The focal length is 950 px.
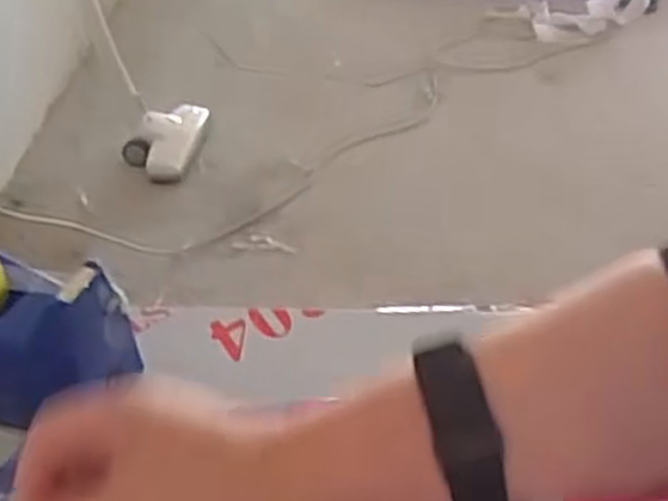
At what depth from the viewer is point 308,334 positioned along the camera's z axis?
644 millimetres

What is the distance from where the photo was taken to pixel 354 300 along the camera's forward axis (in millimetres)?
1455

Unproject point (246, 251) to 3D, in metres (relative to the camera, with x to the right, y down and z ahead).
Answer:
(-0.136, 0.002, 1.486)

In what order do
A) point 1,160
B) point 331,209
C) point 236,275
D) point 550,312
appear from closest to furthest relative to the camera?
point 550,312 < point 236,275 < point 331,209 < point 1,160

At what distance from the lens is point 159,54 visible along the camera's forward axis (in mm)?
1814

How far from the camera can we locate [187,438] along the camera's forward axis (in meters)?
0.394

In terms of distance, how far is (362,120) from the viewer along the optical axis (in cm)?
182.7

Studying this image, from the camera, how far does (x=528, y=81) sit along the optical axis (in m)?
1.960

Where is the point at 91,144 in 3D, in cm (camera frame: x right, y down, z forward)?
(-43.5, -19.1, 171.0)

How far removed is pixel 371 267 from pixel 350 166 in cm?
28.2

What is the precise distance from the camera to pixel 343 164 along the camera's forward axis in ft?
5.644

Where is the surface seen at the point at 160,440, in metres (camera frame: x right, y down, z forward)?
(-0.072, 0.079, 0.395)

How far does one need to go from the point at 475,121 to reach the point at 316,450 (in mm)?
1524

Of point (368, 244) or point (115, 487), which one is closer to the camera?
point (115, 487)

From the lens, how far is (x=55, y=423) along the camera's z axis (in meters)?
0.406

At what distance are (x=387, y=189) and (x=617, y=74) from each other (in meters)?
0.657

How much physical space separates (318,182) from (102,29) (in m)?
0.472

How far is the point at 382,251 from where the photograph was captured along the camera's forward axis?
1.525m

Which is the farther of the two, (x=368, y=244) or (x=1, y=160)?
(x=1, y=160)

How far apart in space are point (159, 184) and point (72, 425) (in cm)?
126.3

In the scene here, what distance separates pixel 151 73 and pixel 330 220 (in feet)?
1.511

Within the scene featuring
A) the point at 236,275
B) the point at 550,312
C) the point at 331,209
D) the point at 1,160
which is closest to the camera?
the point at 550,312
